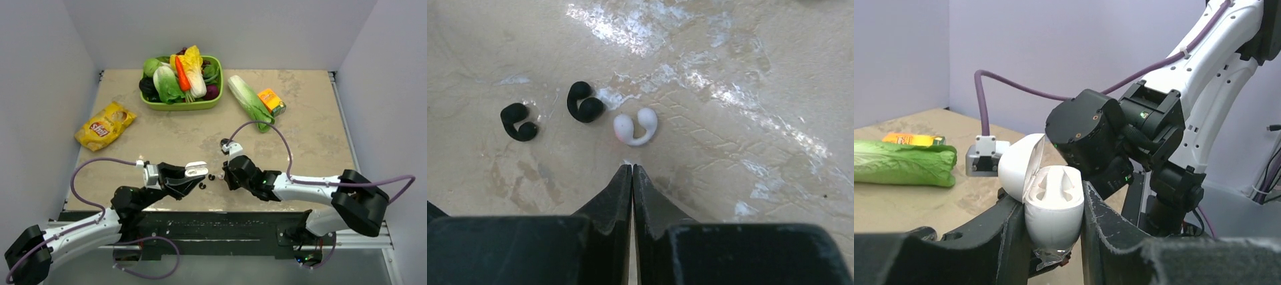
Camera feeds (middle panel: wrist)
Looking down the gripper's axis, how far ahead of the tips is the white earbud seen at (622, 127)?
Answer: about 36 mm
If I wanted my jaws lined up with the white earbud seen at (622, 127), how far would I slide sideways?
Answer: left: 6 mm
